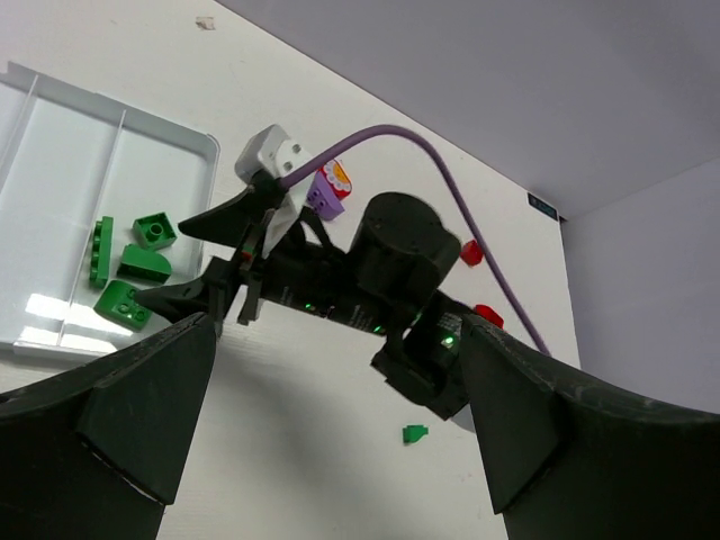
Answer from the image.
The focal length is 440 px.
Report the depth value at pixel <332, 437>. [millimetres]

527 mm

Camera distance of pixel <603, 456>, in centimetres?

6.4 cm

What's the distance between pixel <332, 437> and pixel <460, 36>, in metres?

0.596 m

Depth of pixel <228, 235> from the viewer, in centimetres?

40.6 cm

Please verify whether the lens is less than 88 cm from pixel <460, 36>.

yes

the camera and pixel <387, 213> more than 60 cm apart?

no

